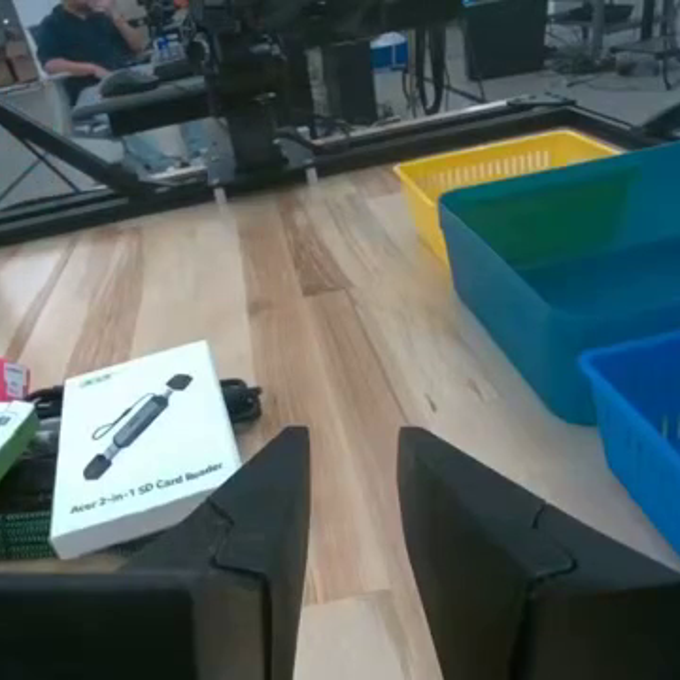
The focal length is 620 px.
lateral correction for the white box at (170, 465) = left
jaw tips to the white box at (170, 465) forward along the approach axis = 14 centimeters
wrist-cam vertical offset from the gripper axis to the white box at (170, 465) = down 9 centimeters
